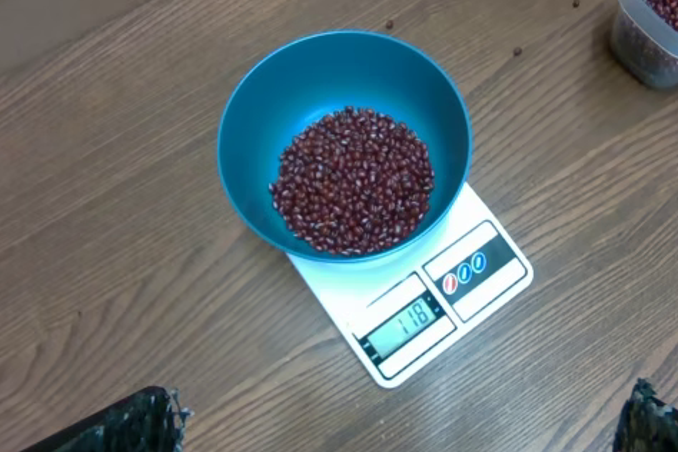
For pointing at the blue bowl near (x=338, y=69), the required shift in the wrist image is up.
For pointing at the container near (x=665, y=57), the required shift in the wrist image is up.
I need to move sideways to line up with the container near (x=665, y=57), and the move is 0.22 m right.
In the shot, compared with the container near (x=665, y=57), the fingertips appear lower.
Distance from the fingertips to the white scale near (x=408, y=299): 0.26 m.
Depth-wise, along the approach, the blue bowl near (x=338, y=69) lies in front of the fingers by 0.30 m.
